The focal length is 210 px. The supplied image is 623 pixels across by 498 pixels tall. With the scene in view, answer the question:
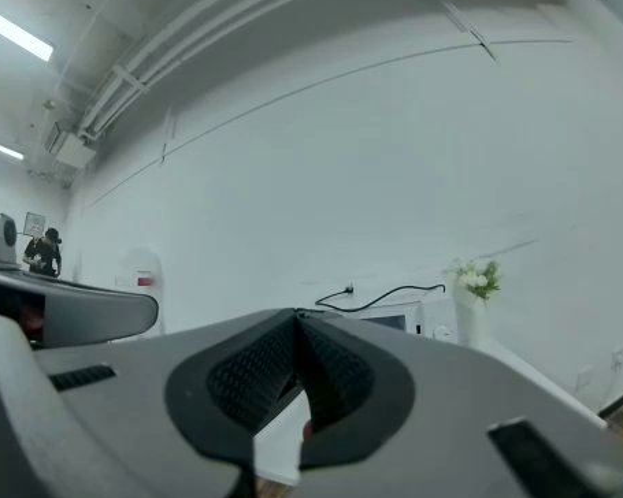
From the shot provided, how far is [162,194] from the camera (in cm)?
153.6

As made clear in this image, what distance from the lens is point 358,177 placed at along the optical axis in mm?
972

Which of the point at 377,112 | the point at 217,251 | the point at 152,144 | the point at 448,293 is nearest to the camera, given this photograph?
the point at 448,293

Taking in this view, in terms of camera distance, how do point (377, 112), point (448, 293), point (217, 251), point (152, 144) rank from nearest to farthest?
point (448, 293)
point (377, 112)
point (217, 251)
point (152, 144)

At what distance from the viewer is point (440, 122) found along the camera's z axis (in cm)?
84.1

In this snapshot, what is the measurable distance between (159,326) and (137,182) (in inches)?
60.36

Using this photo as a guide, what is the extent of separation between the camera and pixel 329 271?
3.260 feet

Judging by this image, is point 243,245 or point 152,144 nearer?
point 243,245

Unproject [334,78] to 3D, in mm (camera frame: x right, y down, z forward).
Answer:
(174, -1078, 1044)

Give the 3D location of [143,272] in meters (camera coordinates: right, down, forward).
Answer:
(-1.323, 0.247, 1.369)

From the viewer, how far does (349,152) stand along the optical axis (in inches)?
39.05

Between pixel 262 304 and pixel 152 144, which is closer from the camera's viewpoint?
pixel 262 304

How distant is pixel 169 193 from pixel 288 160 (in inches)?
45.89

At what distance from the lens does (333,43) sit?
3.496ft

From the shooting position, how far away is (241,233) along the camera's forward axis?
1185mm

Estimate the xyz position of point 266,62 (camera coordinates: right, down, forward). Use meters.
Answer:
(-0.356, -1.536, 1.251)

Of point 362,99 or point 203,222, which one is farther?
point 203,222

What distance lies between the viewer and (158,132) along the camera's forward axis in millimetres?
1697

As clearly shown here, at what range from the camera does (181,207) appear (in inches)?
55.72

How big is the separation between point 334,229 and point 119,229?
2420 mm

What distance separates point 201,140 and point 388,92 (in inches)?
57.02

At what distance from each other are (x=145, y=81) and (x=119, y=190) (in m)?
1.39

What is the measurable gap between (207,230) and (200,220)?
0.350 feet
